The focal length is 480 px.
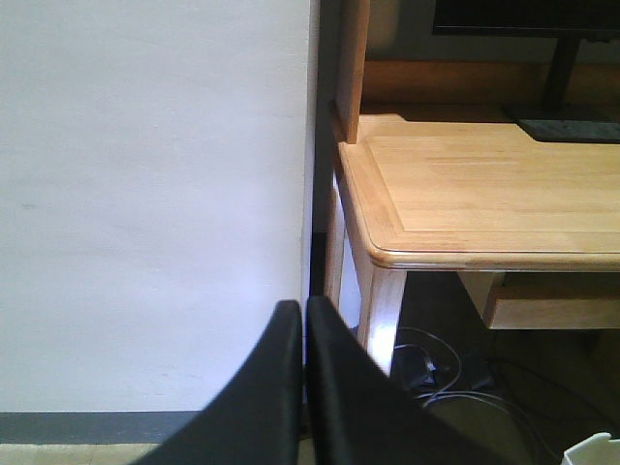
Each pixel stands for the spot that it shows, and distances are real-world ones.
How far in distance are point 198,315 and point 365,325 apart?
0.429m

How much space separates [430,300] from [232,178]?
0.994 metres

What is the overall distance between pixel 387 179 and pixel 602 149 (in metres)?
0.369

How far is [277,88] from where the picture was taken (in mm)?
689

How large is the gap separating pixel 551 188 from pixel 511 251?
0.180m

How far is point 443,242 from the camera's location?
0.512 m

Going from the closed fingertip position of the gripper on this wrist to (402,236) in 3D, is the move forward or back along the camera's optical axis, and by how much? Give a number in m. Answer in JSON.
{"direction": "forward", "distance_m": 0.400}

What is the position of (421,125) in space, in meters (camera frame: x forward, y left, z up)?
(0.827, -0.211, 0.149)

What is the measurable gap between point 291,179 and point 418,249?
12.29 inches

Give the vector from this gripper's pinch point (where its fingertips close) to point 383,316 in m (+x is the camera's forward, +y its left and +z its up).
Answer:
(0.442, -0.098, -0.092)

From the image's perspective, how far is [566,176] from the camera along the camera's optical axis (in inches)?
25.89

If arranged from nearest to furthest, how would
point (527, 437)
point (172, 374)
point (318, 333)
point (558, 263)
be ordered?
1. point (318, 333)
2. point (558, 263)
3. point (172, 374)
4. point (527, 437)

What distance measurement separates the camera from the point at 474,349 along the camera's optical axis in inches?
53.72

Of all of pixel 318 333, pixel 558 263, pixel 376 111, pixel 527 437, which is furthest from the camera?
pixel 527 437

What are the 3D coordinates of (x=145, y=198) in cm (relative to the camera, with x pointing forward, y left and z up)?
(77.3, 24.7, 2.3)

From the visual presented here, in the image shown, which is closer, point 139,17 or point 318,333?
point 318,333

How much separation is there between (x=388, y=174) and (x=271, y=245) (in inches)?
10.59

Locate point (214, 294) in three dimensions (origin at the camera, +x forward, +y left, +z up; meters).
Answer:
(0.880, 0.155, -0.152)

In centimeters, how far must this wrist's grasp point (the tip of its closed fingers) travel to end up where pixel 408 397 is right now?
4.8

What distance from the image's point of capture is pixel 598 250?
50.5 cm

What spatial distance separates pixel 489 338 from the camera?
1.391 metres

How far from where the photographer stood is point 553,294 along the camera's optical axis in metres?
0.538

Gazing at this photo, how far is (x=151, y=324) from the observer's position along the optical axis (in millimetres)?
909

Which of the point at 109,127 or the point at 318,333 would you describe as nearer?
the point at 318,333

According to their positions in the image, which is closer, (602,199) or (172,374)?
(602,199)

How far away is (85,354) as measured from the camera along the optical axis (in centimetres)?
94.2

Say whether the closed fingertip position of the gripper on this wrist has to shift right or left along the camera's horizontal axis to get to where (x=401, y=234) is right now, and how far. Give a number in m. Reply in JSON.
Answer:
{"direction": "right", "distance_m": 0.111}
